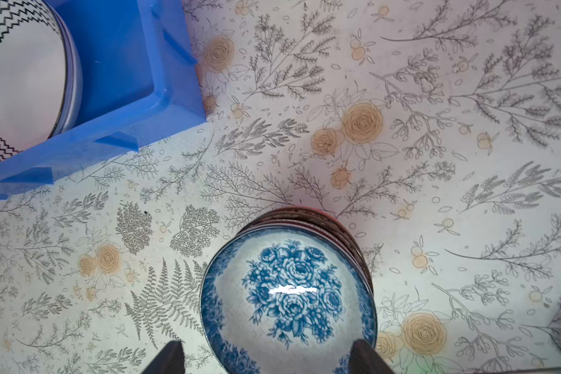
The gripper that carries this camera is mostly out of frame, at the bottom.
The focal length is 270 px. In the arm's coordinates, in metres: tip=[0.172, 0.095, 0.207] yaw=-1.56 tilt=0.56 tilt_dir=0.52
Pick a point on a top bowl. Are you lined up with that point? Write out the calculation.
Top bowl: pixel (286, 293)
Where the gripper would land: (310, 276)
Offset right in the image ~ -0.020 m
Offset up in the image ~ -0.016 m
Image right, in the arm's axes = (cos(yaw), sin(yaw)) = (cos(-1.56), sin(-1.56)) = (0.011, -1.000)
Image up, in the arm's axes = (-sin(yaw), cos(yaw)) = (1.000, 0.011)
Move = offset right * image right + offset up * image up = -0.020 * (0.011, -1.000) + (-0.016) * (1.000, 0.011) = (-0.016, 0.020) m
Goal = tip + move = (0.172, 0.095) + (-0.016, 0.020) = (0.156, 0.115) m
Distance to move = sqrt((-0.016)**2 + 0.020**2) = 0.026 m
Lined up (within 0.02 m)? 0.026 >= 0.02, so no
